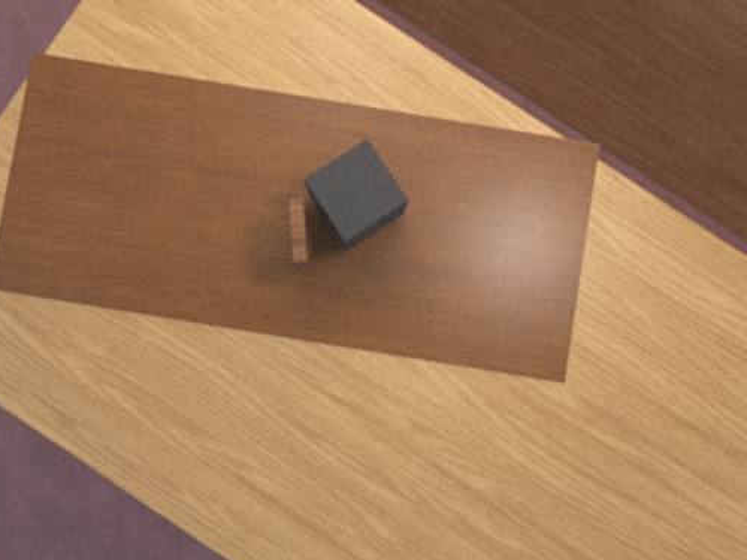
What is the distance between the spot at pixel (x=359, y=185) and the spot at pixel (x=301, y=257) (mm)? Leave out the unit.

99

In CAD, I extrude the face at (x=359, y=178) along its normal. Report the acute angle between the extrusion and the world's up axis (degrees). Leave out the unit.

0

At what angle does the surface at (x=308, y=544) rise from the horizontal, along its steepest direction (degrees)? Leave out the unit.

0

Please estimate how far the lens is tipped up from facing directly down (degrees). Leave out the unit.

4

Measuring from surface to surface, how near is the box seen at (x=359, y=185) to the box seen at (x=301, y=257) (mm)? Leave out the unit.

12

